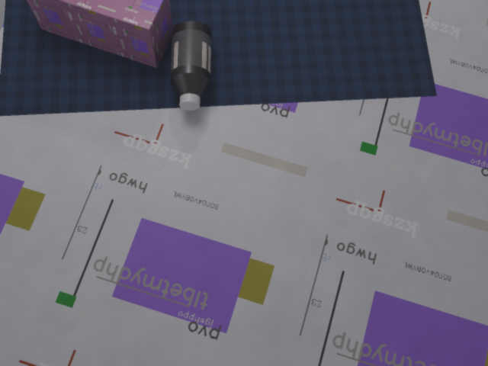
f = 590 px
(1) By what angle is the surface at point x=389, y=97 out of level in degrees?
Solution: 2
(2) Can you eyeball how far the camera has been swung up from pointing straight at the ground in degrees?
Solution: 19
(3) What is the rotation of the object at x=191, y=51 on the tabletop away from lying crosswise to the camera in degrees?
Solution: 90
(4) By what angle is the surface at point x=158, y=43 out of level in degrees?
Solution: 90
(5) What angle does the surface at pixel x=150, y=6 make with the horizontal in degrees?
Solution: 0
